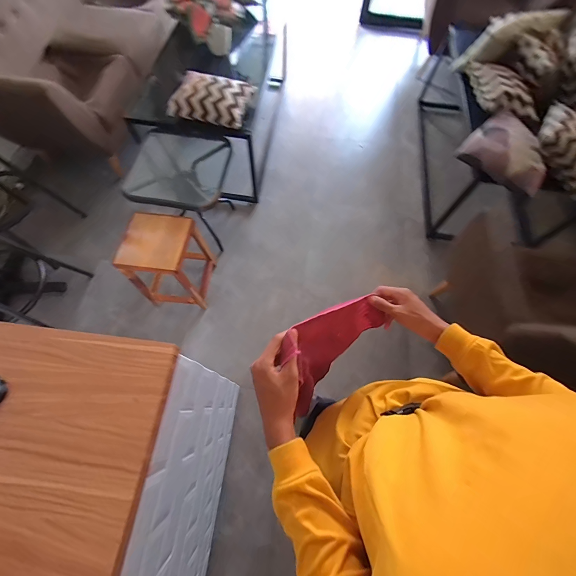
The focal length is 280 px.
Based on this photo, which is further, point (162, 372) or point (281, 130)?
point (281, 130)

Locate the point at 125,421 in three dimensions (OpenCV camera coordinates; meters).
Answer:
(-0.252, 0.208, 0.438)

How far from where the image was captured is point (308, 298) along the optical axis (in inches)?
58.43

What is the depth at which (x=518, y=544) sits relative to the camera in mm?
183

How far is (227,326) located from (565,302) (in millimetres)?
1587

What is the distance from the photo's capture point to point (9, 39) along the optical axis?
5.061 feet

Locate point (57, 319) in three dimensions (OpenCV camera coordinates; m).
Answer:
(-1.166, 0.160, 1.424)

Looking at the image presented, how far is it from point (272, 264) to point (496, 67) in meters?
1.38

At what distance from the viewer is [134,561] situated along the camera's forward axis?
1.467 ft

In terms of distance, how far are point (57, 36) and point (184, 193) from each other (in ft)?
4.90

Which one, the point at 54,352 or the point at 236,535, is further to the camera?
the point at 236,535

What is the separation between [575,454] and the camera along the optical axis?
0.21 m

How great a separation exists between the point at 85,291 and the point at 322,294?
130.4 cm

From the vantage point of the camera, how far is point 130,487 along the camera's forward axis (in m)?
0.41

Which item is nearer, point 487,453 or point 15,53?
point 487,453

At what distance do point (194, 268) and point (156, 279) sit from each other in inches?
11.38

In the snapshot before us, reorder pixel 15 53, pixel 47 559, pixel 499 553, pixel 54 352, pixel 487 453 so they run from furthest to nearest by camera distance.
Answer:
pixel 15 53 > pixel 54 352 > pixel 47 559 > pixel 487 453 > pixel 499 553

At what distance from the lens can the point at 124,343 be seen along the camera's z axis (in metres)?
0.49

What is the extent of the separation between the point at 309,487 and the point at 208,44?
2.02 meters

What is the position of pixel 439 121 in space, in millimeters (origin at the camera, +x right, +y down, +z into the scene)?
(1113, -1221, 2066)

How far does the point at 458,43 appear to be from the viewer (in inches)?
69.94

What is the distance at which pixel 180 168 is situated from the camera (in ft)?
4.77

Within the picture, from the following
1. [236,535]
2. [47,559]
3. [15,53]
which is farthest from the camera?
[15,53]
